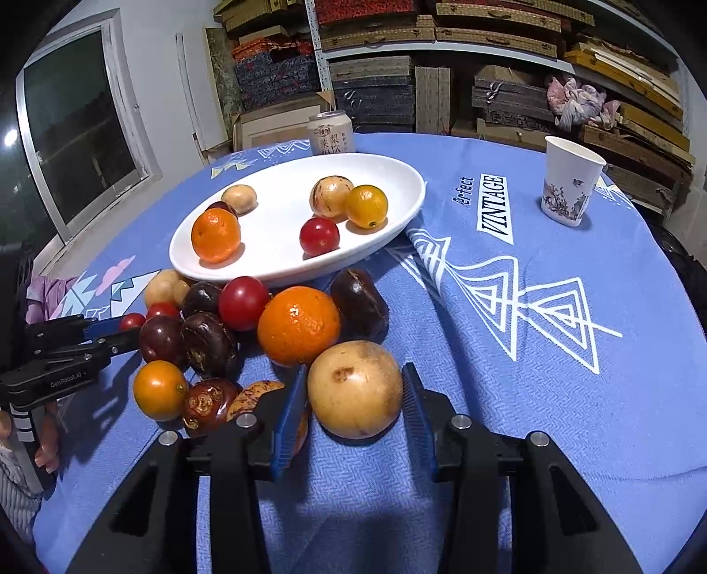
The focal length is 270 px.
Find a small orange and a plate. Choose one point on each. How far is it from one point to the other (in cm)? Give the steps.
Small orange: pixel (300, 321), depth ≈ 12.9 cm
Plate: pixel (271, 256), depth ≈ 22.3 cm
Difference in the image plane ≈ 6.6 cm
Depth difference = 22.3 - 12.9 = 9.4 cm
Total distance = sqrt(difference in the image plane^2 + depth difference^2) = sqrt(6.6^2 + 9.4^2) = 11.5 cm
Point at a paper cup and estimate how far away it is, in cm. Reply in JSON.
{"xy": [568, 204], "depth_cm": 20.1}
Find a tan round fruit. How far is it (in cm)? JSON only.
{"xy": [354, 381], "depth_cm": 10.5}
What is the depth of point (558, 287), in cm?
16.2
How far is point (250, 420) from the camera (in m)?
0.07
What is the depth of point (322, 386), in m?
0.11
